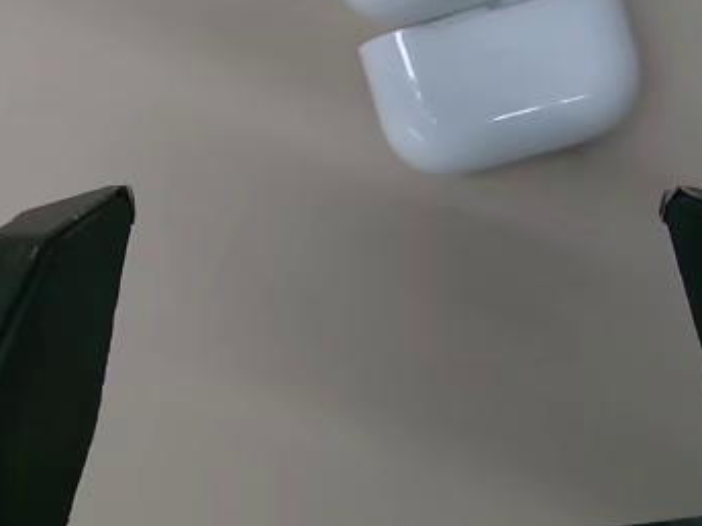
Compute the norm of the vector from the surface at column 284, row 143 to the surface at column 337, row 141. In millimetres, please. about 10 mm
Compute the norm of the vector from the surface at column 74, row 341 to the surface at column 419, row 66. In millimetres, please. about 87 mm
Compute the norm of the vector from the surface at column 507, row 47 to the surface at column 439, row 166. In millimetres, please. about 24 mm
